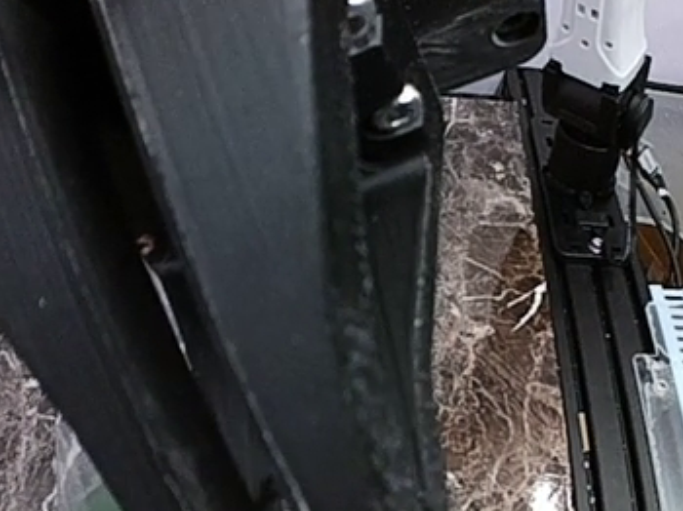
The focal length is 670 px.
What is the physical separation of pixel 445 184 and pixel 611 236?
155mm

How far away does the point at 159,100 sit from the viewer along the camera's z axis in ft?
0.159

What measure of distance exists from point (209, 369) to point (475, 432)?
0.385 metres

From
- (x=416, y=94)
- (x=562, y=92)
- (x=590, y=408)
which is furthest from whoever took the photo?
(x=562, y=92)

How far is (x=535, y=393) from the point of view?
438 mm

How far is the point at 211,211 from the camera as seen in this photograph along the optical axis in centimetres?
4.9

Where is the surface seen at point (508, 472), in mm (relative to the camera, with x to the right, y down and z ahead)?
(104, 137, 397)

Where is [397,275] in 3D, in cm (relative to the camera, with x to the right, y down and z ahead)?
(0.7, 0.2, 7.8)

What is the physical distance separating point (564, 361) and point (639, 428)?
73mm

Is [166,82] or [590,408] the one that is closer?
[166,82]

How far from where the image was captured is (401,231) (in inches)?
3.23

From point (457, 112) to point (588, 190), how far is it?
0.591 ft

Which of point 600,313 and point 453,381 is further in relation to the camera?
point 600,313

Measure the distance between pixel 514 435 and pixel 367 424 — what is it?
1.300 feet

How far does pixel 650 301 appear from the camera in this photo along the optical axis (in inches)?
19.40

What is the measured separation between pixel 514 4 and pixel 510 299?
42.7cm

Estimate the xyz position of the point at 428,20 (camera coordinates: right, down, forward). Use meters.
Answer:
(0.012, -0.033, 0.090)

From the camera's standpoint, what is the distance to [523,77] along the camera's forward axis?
73.1 centimetres

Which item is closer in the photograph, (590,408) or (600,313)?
(590,408)

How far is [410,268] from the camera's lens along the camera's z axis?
0.080 meters

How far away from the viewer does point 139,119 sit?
1.92 inches

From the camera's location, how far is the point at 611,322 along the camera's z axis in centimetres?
47.8

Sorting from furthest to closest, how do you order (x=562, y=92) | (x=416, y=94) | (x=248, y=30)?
(x=562, y=92)
(x=416, y=94)
(x=248, y=30)
